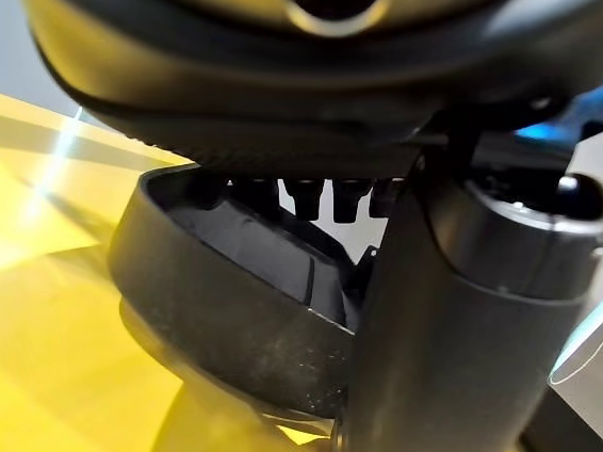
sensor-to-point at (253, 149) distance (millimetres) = 71
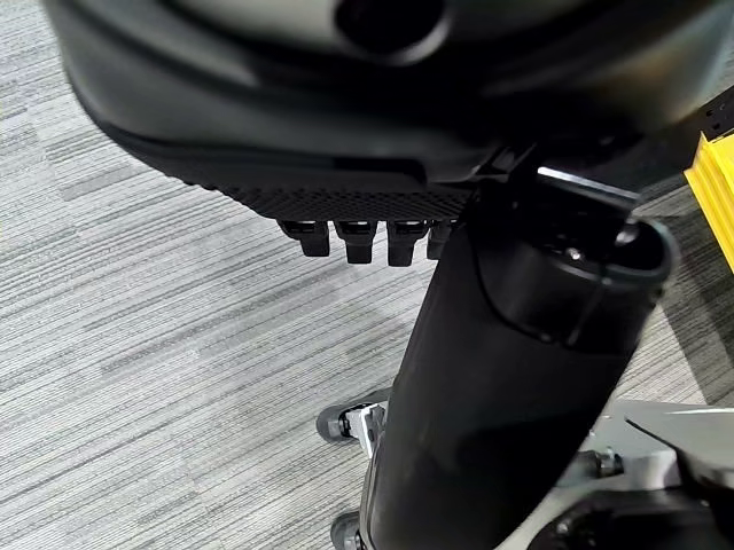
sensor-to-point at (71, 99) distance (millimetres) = 565
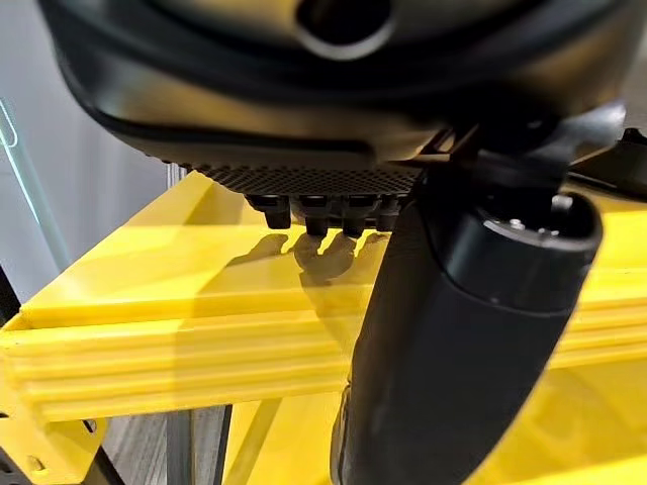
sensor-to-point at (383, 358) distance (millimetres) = 70
